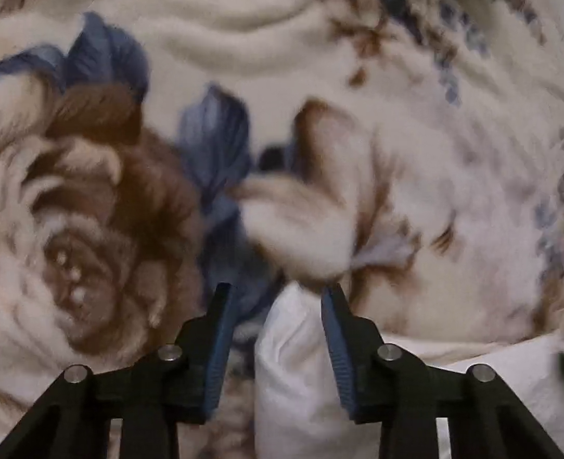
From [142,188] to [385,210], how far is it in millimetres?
125

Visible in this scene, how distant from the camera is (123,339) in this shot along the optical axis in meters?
0.12

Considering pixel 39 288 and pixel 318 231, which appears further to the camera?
pixel 318 231

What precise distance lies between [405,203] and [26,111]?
0.670ft

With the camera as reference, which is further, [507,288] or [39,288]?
[507,288]

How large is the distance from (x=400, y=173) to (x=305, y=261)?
79mm

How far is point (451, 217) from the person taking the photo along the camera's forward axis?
7.61 inches

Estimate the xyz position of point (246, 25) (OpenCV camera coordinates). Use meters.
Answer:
(-0.018, -0.107, 0.143)

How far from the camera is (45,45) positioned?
101 mm

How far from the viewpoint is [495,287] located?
0.21m

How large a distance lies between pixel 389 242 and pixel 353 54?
0.365 ft

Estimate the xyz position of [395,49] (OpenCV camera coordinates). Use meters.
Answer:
(0.076, -0.118, 0.178)

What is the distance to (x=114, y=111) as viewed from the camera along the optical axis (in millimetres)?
120

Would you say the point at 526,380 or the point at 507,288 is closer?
the point at 526,380

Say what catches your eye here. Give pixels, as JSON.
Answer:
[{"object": "white cotton pants", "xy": [300, 400]}]

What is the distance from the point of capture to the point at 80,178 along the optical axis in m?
0.11

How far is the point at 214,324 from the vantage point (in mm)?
96

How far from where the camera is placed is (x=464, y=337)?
197 millimetres
